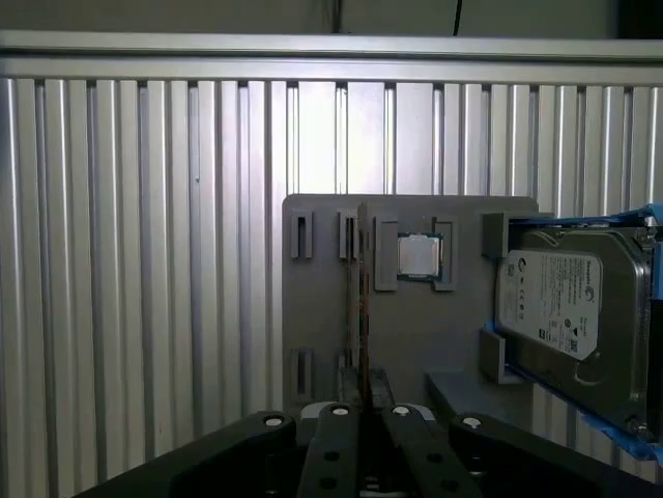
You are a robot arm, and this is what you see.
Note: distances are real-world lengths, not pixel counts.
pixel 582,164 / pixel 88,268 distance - 41.0 centimeters
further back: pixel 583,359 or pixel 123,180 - pixel 123,180
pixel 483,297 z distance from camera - 32.9 centimeters
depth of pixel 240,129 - 32.4 centimeters
